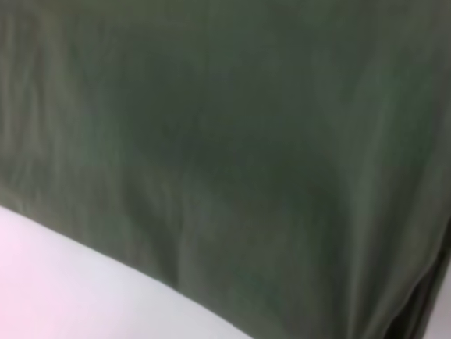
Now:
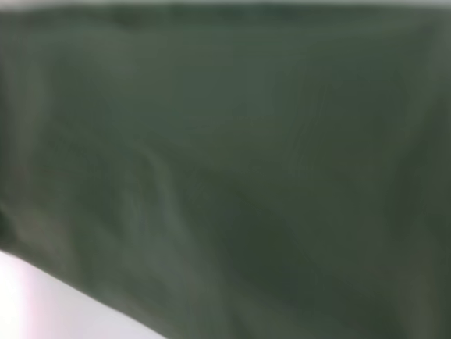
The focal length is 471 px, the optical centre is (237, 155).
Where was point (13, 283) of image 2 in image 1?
out of view
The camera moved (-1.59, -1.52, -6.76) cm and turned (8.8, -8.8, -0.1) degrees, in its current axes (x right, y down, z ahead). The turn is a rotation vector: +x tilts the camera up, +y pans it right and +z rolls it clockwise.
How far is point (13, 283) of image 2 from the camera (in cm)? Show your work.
Match in image 1: out of view, so can't triangulate
Depth by eye: about 50.0 cm
